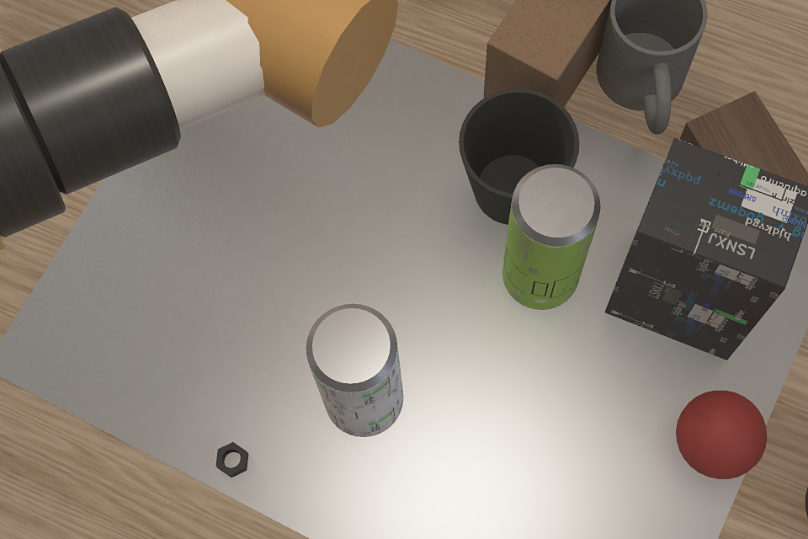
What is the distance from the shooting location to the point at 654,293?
80.6 cm

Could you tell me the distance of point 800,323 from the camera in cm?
87.1

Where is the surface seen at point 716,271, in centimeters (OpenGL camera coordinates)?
(18.0, -0.1, -73.5)

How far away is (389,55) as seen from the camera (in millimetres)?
947

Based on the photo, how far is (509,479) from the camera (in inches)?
33.14

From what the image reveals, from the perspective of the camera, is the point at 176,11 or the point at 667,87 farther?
the point at 667,87

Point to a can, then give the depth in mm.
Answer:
[549,235], 754 mm

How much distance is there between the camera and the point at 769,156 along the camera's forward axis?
2.883ft

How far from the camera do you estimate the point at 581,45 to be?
0.858 metres

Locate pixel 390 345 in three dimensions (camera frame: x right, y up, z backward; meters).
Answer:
(-0.008, -0.044, -0.735)

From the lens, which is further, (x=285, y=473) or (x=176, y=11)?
(x=285, y=473)

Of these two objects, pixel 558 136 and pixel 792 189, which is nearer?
pixel 792 189

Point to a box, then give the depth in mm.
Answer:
(710, 250), 726 mm

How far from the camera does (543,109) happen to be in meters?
0.856

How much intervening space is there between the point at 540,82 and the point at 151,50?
0.361 meters

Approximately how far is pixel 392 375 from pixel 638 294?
17.8cm

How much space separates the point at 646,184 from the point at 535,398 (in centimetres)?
17.6

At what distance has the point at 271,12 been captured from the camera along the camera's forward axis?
573 mm

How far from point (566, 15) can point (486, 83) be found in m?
0.081
